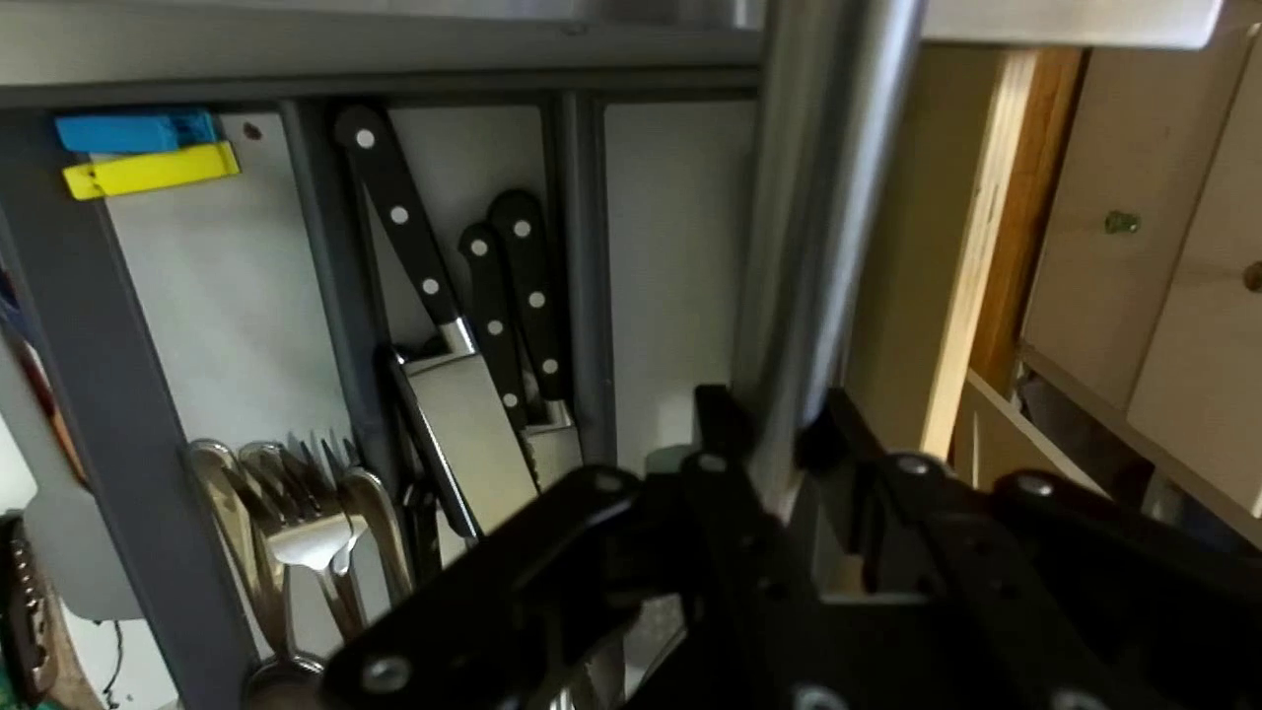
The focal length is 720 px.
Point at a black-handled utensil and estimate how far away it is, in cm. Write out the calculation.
Position in the image: (493, 319)
Opposite edges: (474, 225), (512, 427)
Span in the image = sqrt((512 - 474)^2 + (427 - 225)^2) = 206 px
Real span ≈ 10.3 cm
Distance = focal length * real span / span in the image = 720 * 10.3 / 206 = 36.0 cm
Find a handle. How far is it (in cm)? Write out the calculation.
Position in the image: (515, 215)
Opposite edges: (508, 191), (564, 383)
Span in the image = sqrt((564 - 508)^2 + (383 - 191)^2) = 200 px
Real span ≈ 9.5 cm
Distance = focal length * real span / span in the image = 720 * 9.5 / 200 = 34.2 cm
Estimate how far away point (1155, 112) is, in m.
0.837
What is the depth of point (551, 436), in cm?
36.8
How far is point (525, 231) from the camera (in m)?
0.324
